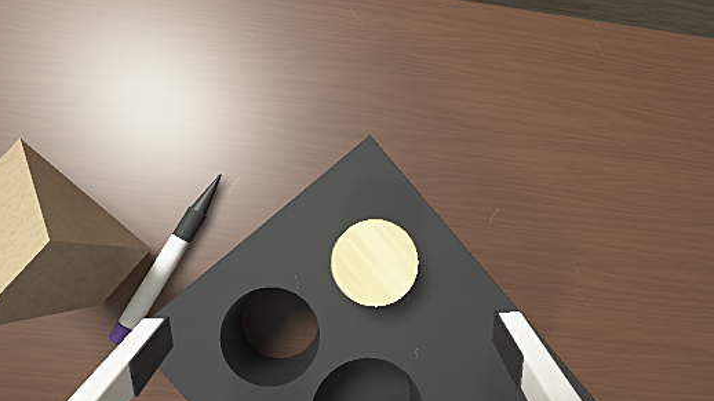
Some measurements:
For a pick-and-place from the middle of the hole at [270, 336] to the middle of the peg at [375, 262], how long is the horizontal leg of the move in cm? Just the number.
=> 5
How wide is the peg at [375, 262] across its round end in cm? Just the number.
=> 4
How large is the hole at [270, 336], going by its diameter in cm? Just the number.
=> 4
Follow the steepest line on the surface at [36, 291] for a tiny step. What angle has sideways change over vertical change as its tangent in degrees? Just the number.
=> 0
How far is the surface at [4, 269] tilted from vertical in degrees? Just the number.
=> 41
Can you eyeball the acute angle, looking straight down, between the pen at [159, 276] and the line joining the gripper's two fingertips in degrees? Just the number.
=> 59
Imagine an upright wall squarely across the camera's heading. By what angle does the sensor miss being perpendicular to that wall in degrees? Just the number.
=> 9
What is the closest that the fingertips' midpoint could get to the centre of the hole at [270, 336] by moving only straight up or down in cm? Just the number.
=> 3
